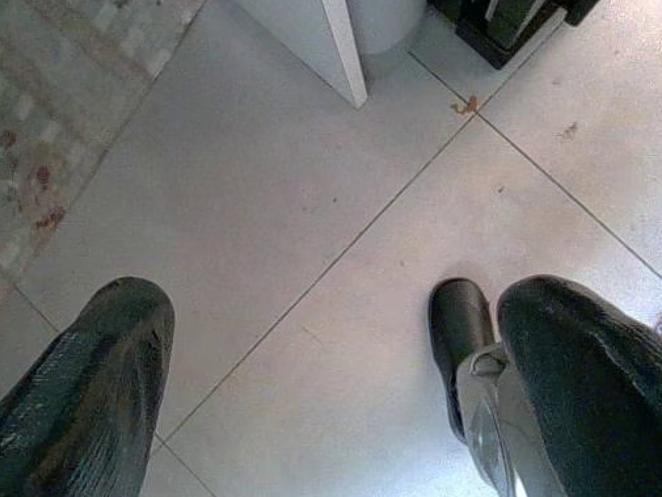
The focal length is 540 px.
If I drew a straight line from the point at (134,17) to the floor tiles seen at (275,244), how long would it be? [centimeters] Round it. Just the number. 35
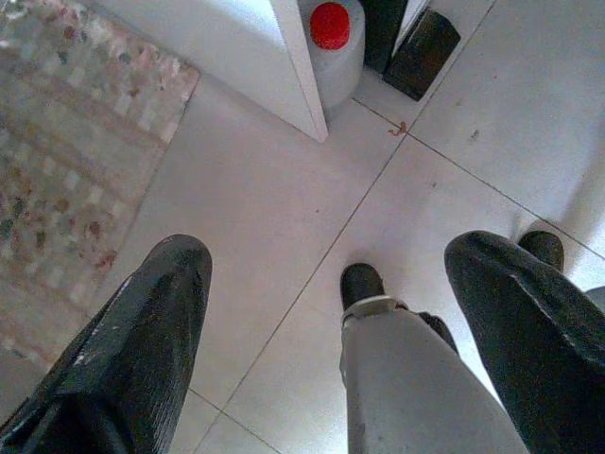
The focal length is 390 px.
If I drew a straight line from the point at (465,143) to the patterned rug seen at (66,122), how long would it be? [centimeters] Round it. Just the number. 69
